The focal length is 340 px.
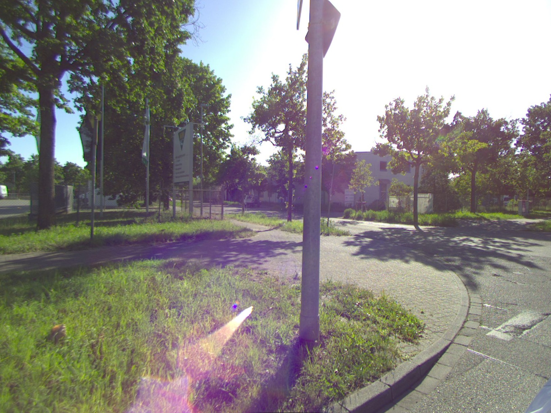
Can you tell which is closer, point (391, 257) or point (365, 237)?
point (391, 257)

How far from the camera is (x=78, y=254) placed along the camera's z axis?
7.36 m

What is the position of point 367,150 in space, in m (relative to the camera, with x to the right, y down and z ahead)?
(11.28, -6.58, 41.35)

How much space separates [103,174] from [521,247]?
22.1 meters

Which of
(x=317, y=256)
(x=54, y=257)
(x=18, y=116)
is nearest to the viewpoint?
(x=54, y=257)

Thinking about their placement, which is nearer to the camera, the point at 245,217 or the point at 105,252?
the point at 105,252

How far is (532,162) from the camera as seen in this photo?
4001 centimetres

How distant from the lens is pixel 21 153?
1287cm

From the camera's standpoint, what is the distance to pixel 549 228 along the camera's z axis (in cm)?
1741

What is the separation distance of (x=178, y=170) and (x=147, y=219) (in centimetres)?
443

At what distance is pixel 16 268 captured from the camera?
603 cm

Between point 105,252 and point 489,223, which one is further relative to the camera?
point 489,223

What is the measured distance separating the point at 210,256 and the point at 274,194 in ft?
186

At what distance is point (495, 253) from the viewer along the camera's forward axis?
9315mm

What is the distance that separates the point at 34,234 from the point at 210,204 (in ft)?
34.9

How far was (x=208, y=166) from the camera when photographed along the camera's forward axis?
972 inches

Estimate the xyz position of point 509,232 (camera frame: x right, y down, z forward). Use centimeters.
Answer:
(1071, 113, 1512)

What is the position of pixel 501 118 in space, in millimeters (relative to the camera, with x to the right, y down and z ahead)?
(17790, -6657, 25985)

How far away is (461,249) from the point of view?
1016 centimetres

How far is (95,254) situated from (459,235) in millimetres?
12815

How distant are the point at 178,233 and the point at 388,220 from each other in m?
16.9

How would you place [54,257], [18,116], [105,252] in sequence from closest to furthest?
[54,257], [105,252], [18,116]

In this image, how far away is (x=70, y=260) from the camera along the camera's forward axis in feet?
22.3
